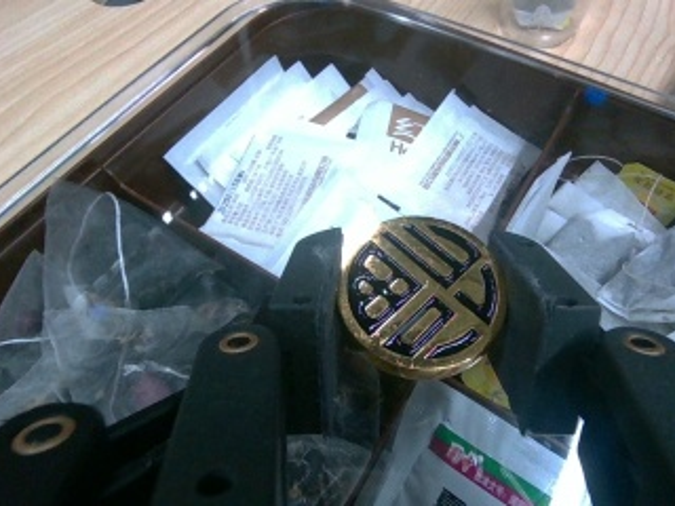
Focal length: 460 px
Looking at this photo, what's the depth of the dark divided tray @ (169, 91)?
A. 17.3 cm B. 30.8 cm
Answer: A
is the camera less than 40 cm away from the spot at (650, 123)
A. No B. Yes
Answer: B
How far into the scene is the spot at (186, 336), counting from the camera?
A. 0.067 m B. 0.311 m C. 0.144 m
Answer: C
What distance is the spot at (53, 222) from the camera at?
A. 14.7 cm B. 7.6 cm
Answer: A
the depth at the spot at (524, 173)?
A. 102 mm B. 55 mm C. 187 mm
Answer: C
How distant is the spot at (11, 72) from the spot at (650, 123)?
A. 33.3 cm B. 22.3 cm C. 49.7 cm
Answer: A
